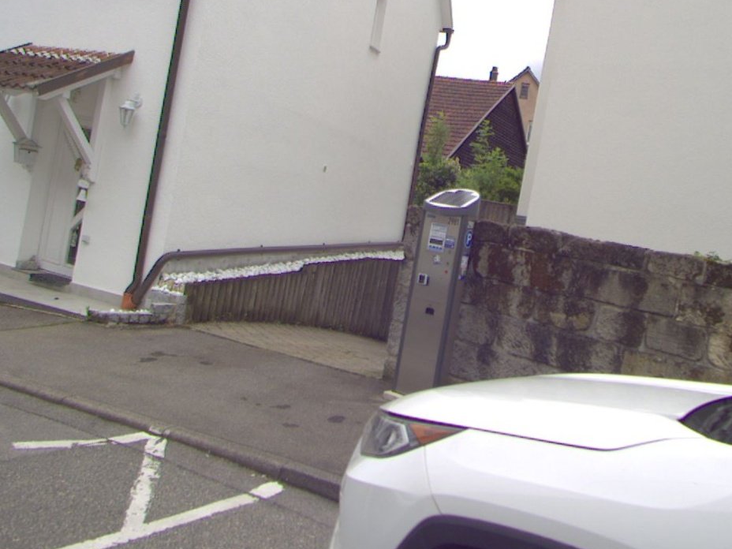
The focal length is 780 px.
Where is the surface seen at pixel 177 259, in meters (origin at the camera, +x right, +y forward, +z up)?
(-2.24, 9.49, 0.19)

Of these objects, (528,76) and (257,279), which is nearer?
(257,279)

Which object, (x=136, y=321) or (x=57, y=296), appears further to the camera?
(x=57, y=296)

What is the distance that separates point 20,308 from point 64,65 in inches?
112

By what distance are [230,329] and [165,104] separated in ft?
8.88

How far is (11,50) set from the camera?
10281 millimetres

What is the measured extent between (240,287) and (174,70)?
2645mm

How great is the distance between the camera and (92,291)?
993 centimetres

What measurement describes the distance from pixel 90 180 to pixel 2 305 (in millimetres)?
1801

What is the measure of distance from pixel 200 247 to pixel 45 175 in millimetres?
2417

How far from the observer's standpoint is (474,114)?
29.7 m

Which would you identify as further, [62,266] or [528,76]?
[528,76]

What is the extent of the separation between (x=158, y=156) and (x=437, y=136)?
17.8m

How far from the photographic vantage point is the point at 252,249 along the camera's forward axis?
11.1m

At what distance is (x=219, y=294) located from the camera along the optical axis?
9.52m

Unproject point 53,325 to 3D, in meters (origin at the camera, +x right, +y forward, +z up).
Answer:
(-3.18, 8.24, -0.48)

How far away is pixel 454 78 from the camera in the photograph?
32.7 meters

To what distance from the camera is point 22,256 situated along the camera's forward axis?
1066 cm

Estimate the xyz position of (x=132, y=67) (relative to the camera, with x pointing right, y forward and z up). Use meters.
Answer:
(-2.89, 9.75, 2.48)

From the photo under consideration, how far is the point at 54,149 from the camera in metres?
10.7

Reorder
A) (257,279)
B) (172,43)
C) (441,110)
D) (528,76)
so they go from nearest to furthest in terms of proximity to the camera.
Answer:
(172,43)
(257,279)
(441,110)
(528,76)

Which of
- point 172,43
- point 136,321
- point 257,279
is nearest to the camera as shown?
point 136,321

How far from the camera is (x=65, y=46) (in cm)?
1028
